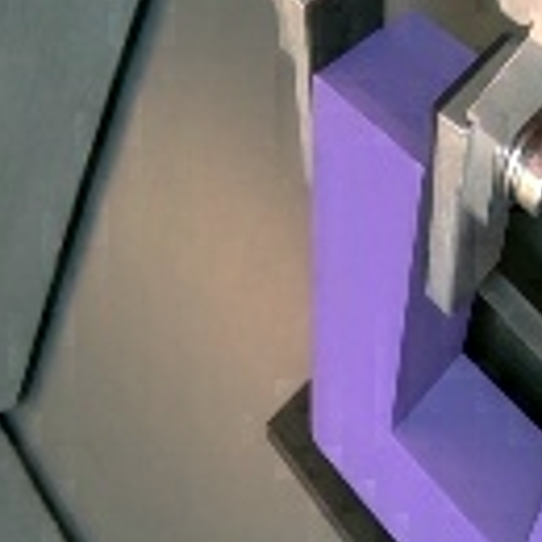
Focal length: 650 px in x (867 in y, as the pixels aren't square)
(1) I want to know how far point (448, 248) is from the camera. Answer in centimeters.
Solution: 12.0cm
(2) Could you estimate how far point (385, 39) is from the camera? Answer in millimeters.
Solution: 141mm
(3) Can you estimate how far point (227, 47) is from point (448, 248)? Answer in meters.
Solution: 0.177m
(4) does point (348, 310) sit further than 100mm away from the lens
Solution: Yes
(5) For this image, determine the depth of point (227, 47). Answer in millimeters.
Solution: 277mm
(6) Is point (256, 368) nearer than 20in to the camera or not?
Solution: Yes
